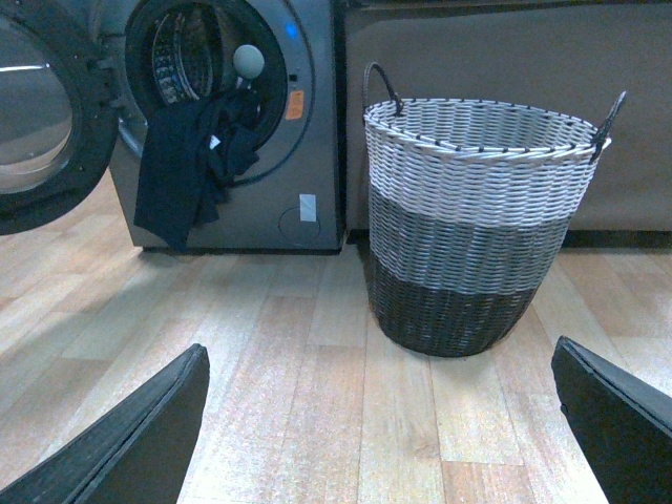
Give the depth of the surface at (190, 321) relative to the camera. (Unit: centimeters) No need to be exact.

93

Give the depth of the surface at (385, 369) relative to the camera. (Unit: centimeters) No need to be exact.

80

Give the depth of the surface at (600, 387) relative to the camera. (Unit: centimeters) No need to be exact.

8

